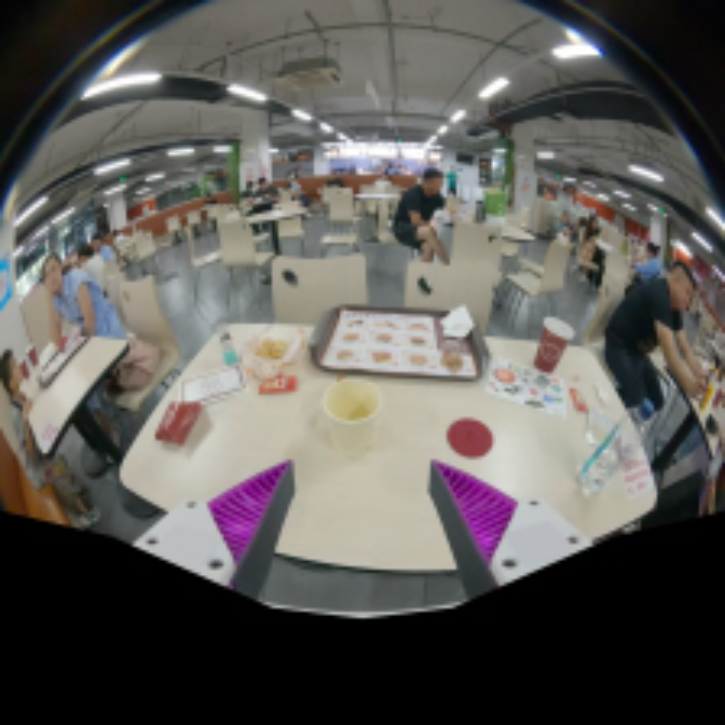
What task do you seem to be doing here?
I seem to be clearing up the used items left on a restaurant table.
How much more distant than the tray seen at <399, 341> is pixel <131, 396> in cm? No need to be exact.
19 centimetres behind.
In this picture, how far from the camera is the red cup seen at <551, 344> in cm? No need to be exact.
Depth: 57 centimetres.
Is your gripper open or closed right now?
It is open.
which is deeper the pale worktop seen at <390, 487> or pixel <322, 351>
Pixel <322, 351>.
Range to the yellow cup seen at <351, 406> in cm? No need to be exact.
About 48 centimetres.
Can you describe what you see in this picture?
An open gripper faces a pale table holding a tray, cups, food packaging and papers in a busy dining area, with people and more tables and chairs around it.
